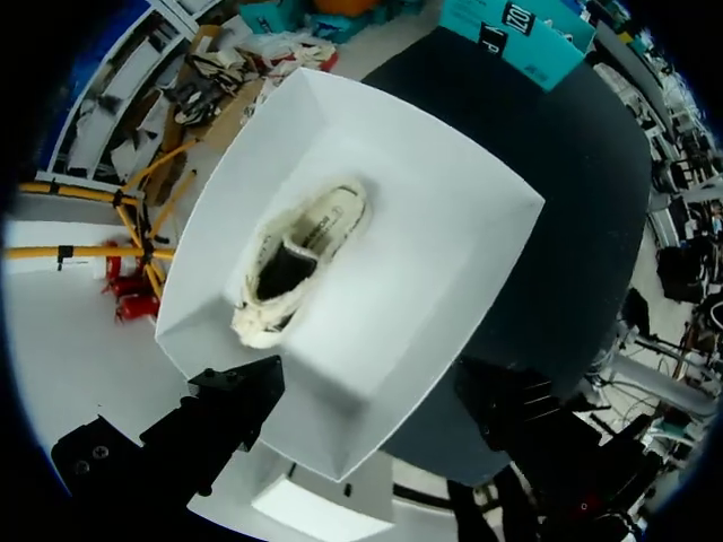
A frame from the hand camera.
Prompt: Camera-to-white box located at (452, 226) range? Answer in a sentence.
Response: The distance from the camera to the white box located at (452, 226) is 31.2 cm.

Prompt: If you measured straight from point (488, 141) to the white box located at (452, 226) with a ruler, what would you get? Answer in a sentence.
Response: The vector from point (488, 141) to the white box located at (452, 226) has a length of 16.8 cm.

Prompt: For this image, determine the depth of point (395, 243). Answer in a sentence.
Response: The distance between the lens and point (395, 243) is 31.7 cm.

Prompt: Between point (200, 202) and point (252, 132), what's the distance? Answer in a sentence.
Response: distance from point (200, 202) to point (252, 132) is roughly 9.2 cm

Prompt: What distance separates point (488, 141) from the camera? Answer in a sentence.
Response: The camera sees point (488, 141) at a depth of 30.5 cm.

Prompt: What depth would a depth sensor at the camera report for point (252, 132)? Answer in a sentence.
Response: The depth of point (252, 132) is 19.7 cm.

